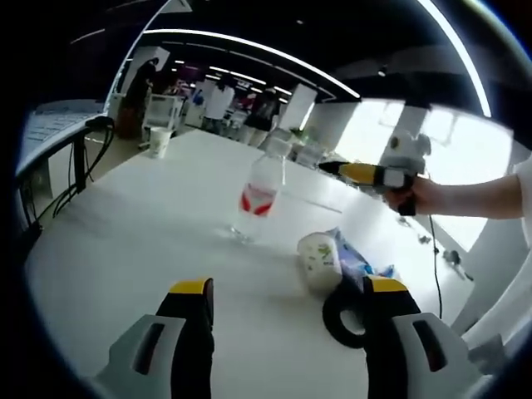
From the camera's viewpoint, on which side of the white cup is the bottle seen at 263,186 located: right or left?
=> right
Should I advise someone starting from the bottle seen at 263,186 to search to the right in the image for the white cup?
=> no
Considering only the white cup and the bottle seen at 263,186, is the white cup in the background or the foreground?
=> the background
At a constant speed, which of the bottle seen at 263,186 or the white cup would the camera reach later if heading straight for it?
=> the white cup
